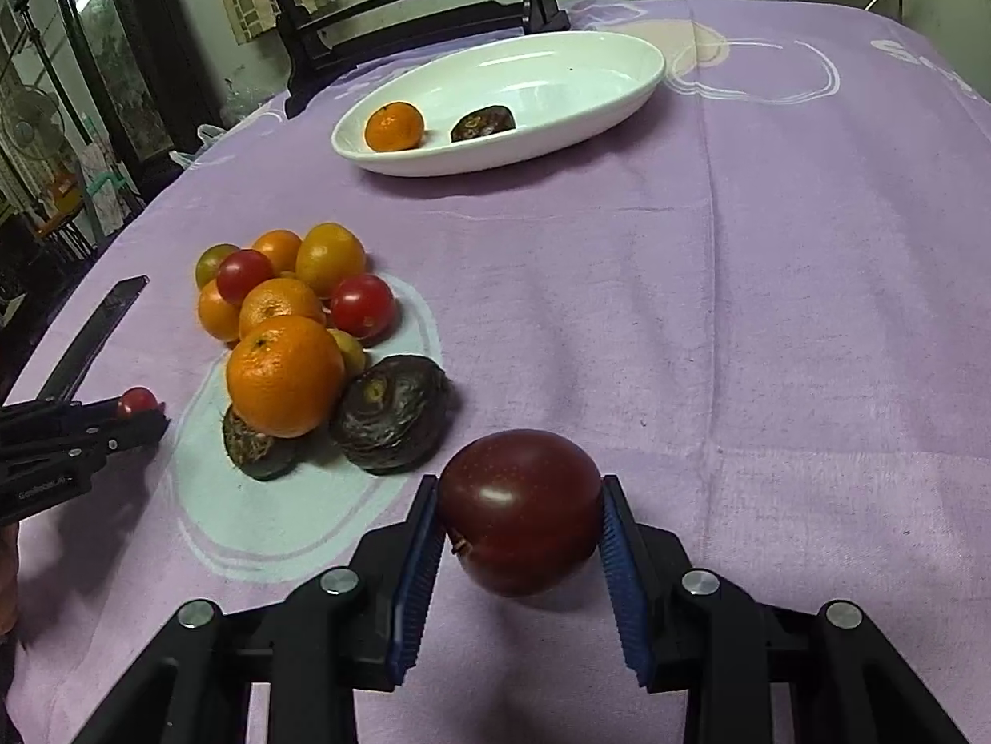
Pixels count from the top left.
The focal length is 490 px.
To bring the big orange at x=280, y=297 to the horizontal middle of the image, push it to the right.
the white oval plate at x=569, y=87 is the destination; in depth from the camera, the dark wrinkled fruit at x=391, y=416 goes farther
Carrying the dark wrinkled fruit at x=391, y=416 to the white oval plate at x=569, y=87 means a horizontal move to the right in the frame.
the depth move for the white oval plate at x=569, y=87 to reach the big orange at x=280, y=297, relative to the camera, is closer
Vertical direction of the white oval plate at x=569, y=87 from the big orange at x=280, y=297 in the frame: up
Vertical direction of the big orange at x=280, y=297 from the dark wrinkled fruit at x=391, y=416 in the frame: up
